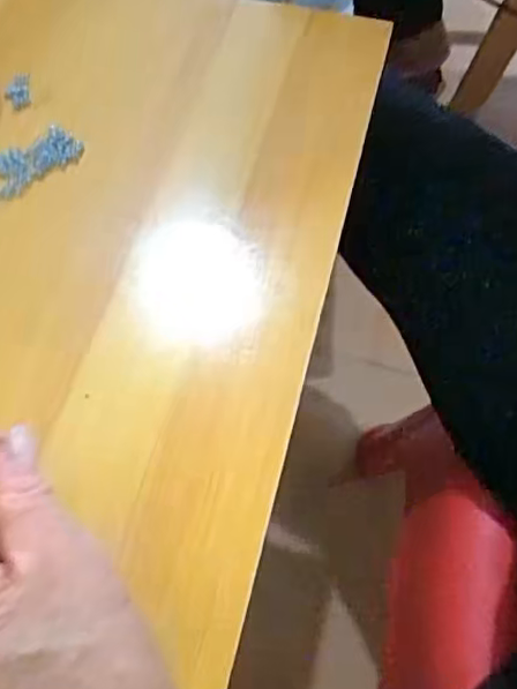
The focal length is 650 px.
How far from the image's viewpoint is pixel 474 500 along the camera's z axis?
50.1 centimetres

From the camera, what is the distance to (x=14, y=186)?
341 mm

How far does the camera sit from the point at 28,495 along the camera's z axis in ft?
0.70

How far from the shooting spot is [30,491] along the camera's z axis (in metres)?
0.22

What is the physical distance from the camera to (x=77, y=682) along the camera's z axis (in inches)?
6.96

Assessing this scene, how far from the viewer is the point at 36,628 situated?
0.18 metres

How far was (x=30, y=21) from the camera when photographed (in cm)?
38.6
